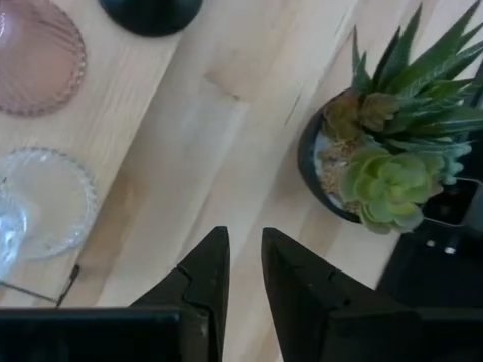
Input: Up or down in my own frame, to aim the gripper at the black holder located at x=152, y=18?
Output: up
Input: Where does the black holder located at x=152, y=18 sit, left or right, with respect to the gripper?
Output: left
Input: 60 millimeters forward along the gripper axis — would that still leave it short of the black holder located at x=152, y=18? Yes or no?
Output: yes
